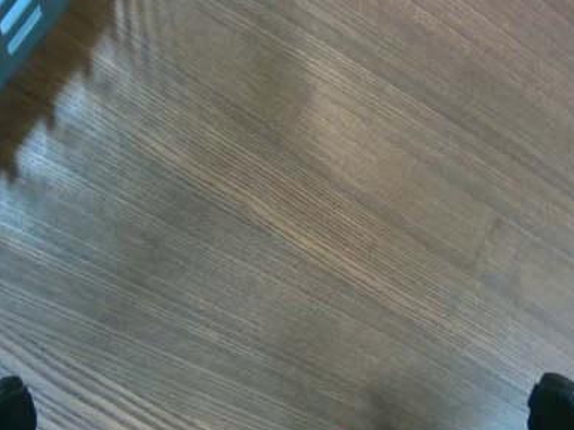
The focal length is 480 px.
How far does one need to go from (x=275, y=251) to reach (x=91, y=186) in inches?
4.51

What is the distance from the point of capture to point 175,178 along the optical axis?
0.29 metres

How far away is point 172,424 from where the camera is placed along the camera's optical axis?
271 mm

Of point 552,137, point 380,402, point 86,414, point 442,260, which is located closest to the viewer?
point 86,414

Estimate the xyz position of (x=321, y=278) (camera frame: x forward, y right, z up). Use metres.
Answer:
(0.308, 0.022, -0.040)

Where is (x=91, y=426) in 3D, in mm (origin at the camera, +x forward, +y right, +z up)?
(259, -108, -116)

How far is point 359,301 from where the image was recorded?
0.31 meters

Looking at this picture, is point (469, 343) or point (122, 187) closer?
point (122, 187)

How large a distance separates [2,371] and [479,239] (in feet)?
1.03

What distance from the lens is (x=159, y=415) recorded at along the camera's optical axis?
0.884 feet

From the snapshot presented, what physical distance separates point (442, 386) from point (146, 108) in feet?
0.87

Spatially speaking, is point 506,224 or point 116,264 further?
point 506,224

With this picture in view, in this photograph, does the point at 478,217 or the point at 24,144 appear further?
the point at 478,217

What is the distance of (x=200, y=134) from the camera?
297mm

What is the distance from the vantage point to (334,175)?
320 mm

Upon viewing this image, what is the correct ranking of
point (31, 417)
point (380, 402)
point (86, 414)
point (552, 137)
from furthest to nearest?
point (552, 137), point (380, 402), point (86, 414), point (31, 417)

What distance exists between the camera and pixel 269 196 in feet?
1.00

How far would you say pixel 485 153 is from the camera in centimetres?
35.8

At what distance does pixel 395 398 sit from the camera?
0.31 meters

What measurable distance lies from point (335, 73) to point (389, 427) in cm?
23.8

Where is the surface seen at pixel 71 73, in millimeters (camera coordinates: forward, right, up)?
(280, -124, 82)

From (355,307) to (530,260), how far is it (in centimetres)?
14.7

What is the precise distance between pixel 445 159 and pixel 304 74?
0.12 metres
